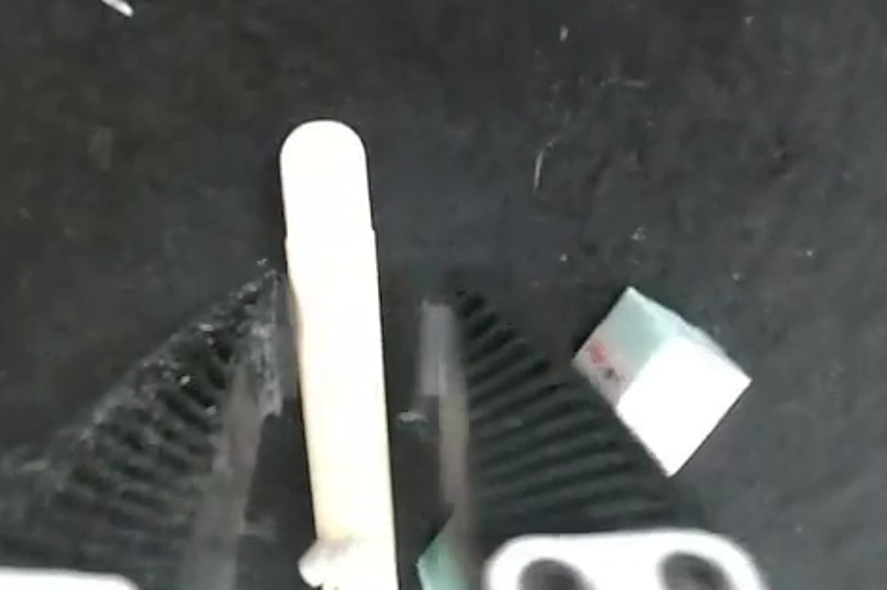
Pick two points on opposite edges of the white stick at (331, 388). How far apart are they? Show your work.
Real size ≈ 1.2 cm
Edge pixels: (300, 391), (383, 385)
Apparent size = √((383 - 300)² + (391 - 385)²) = 83 px
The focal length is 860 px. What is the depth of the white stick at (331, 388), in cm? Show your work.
Depth = focal length × real size / apparent size = 860 × 1.2 / 83 = 12.4 cm
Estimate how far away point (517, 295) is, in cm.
13.6
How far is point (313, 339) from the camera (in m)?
0.122
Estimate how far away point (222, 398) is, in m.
0.105
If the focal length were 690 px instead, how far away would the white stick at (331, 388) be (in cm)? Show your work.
Depth = focal length × real size / apparent size = 690 × 1.2 / 83 = 10.0 cm
